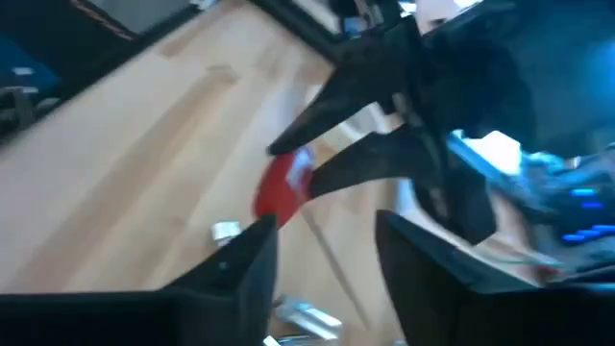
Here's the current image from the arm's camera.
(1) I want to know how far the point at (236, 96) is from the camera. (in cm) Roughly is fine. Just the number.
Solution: 39
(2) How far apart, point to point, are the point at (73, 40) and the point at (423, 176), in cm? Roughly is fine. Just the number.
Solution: 34
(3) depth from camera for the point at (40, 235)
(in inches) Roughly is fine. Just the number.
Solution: 8
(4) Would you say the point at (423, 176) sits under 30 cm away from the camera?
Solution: yes
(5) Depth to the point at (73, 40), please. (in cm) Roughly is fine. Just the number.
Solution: 30
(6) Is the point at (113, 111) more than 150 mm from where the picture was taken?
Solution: yes
